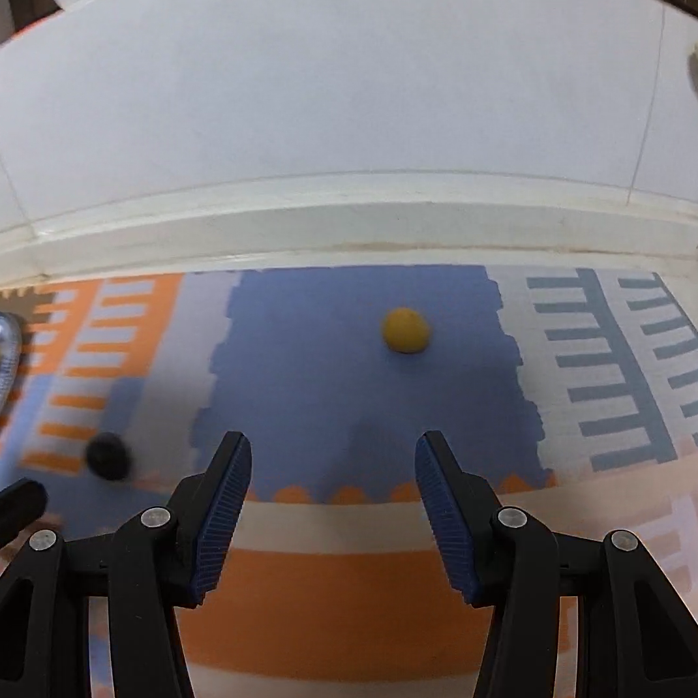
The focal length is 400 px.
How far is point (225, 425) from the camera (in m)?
0.219
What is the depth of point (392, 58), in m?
0.228
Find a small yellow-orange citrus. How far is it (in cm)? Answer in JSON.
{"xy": [406, 331], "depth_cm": 23.4}
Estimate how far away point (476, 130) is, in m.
0.264
